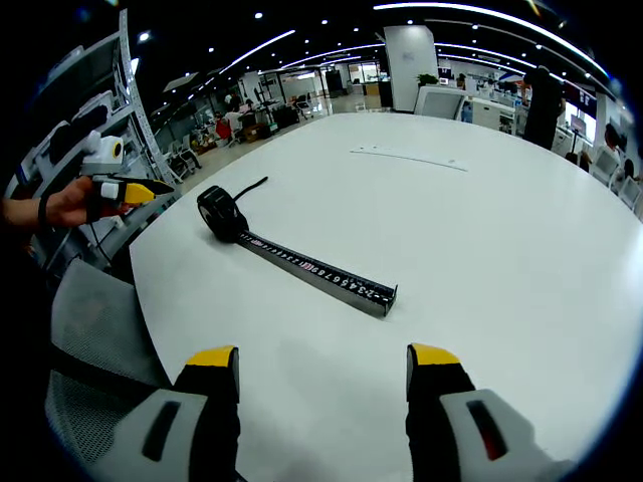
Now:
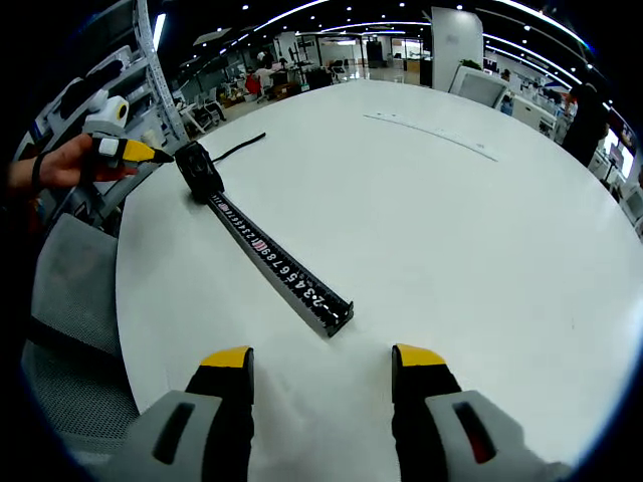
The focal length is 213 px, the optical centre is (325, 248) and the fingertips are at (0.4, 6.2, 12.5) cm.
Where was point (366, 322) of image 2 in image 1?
[409, 306]
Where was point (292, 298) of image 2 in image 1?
[349, 297]
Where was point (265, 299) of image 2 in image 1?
[321, 305]
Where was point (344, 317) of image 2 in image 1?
[391, 299]
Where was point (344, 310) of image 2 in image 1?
[390, 294]
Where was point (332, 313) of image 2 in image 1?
[382, 299]
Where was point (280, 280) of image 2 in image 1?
[337, 286]
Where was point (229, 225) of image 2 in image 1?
[270, 256]
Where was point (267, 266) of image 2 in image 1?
[322, 279]
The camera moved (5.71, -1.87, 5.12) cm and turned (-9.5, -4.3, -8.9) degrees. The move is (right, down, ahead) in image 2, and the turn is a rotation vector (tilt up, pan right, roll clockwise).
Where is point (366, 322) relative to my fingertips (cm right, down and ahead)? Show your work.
Same point in image 1: (409, 306)
Lens distortion: too large to triangulate
Depth by eye ≈ 14.0 cm
Right of the camera ≈ 2.9 cm
Down from the camera ≈ 5.2 cm
Offset = (right, down, depth) − fingertips = (2.9, 5.2, 14.0) − (0.4, 6.2, 12.5) = (2.5, -1.0, 1.5) cm
Is that point where the fingertips would close? maybe
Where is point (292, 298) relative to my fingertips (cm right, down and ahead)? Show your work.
Same point in image 1: (349, 297)
Lens distortion: small
Corrected for the turn = (349, 297) rotated by (9.5, 4.3, 8.9) degrees = (359, 266)
Disparity in x = 359 − 292 = 67 px
Pixels from centre = 359 − 325 = 34 px
Depth = (focal length × move right − pixels from centre × move ahead) / disparity = (213 × 5.71 − 34 × 5.12) / 67 = (1216.23 − 174.08) / 67 = 1042.15 / 67 = 15.6 cm
Right of the camera = (x − centre x) × depth / focal length = (292 − 325) × 15.6 / 213 = -2.4 cm
Down from the camera = (y − centre y) × depth / focal length = (298 − 248) × 15.6 / 213 = 3.7 cm
Offset = (right, down, depth) − fingertips = (-2.4, 3.7, 15.6) − (0.4, 6.2, 12.5) = (-2.8, -2.5, 3.1) cm
Is that point where the fingertips would close? no
